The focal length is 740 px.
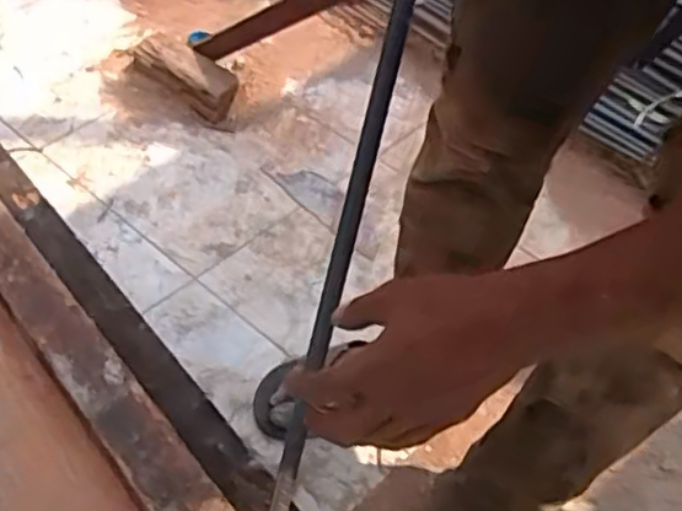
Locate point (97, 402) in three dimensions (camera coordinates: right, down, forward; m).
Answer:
(-0.269, 0.161, 0.772)

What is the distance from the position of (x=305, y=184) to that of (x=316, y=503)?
55.4 centimetres

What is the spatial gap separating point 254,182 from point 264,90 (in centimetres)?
25.9

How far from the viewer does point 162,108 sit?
1304 millimetres

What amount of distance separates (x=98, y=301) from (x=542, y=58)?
56.8 cm

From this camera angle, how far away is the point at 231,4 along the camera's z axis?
1.590 m

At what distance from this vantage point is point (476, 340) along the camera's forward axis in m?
0.443

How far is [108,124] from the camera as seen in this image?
4.215 feet

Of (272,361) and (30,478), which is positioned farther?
(272,361)

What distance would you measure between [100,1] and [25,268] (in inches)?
32.96

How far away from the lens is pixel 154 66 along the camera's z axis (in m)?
1.346

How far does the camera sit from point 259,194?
1.199 m

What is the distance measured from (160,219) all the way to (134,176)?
0.112m

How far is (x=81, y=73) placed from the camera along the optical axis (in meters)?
1.369

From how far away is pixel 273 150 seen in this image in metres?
1.276

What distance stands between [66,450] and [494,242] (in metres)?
0.508

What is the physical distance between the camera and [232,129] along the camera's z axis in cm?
129.0

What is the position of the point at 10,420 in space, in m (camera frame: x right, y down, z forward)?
(-0.390, 0.193, 0.811)

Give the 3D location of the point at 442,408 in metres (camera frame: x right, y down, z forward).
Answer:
(0.060, 0.094, 0.453)
